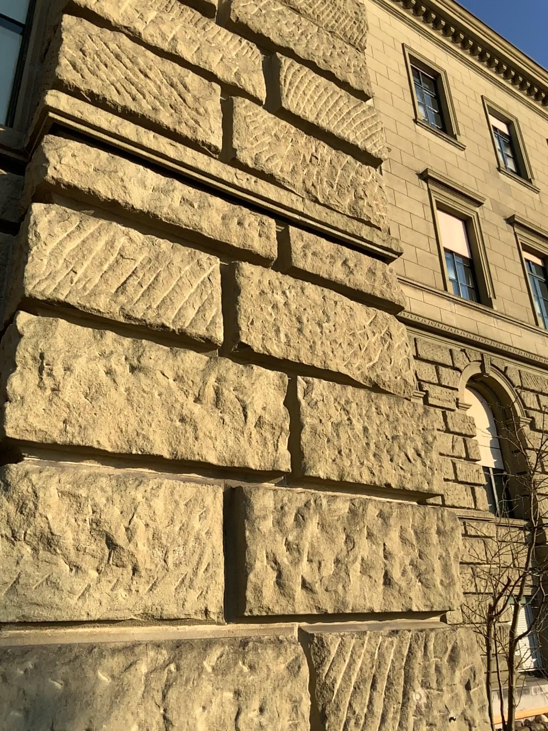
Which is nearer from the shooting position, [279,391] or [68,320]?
[68,320]

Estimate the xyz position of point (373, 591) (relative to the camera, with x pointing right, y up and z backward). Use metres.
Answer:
(0.40, -0.91, -2.38)

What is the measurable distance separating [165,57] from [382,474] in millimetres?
2198

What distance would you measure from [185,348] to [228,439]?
39cm

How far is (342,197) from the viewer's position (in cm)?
336

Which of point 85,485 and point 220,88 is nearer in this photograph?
point 85,485

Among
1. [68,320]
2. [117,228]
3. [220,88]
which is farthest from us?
[220,88]

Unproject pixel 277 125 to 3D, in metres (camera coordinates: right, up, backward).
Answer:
(0.02, 1.24, -3.26)

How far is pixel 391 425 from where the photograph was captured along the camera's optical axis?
2805 millimetres

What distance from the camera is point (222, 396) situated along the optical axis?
2.35m

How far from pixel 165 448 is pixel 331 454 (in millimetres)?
740

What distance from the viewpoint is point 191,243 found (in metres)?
2.61

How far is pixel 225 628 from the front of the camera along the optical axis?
6.58 ft

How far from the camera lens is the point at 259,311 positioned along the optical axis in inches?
104

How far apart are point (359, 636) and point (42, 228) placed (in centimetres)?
192

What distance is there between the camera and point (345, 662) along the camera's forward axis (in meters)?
2.20

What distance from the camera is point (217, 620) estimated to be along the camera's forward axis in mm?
2059

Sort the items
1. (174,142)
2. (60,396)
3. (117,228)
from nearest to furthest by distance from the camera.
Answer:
(60,396) → (117,228) → (174,142)

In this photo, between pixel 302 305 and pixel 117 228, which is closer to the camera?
pixel 117 228

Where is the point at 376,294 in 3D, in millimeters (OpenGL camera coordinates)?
(548, 336, -3203)

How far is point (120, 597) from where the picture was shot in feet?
6.08

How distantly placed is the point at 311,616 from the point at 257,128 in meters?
2.33

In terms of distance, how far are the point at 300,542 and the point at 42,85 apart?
2.23m
